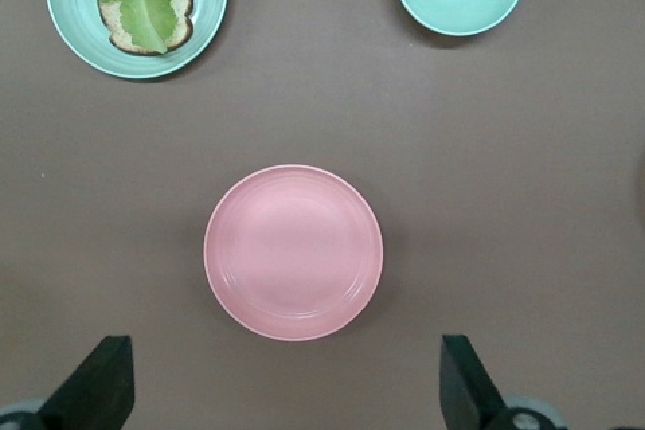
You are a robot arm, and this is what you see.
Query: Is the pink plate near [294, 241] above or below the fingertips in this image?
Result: above
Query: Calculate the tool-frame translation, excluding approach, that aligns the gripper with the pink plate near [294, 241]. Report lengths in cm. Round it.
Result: left: 2 cm, then down: 8 cm
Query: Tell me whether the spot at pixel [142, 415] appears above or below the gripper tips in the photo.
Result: below
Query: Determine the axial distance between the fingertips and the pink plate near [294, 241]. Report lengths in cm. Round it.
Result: 42 cm
